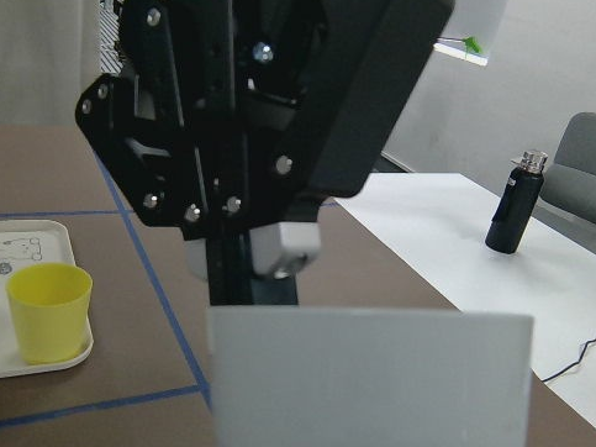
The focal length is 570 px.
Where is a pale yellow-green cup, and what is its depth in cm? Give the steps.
Location: (48, 294)
Opposite edges: (49, 263), (49, 362)
Size in the image = 362 - 263 = 99 px
Actual size ≈ 9.8 cm
Distance = focal length × actual size / size in the image = 570 × 9.8 / 99 = 56.4 cm
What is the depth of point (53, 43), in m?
1.62
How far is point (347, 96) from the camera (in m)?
0.15
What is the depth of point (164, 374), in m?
0.59
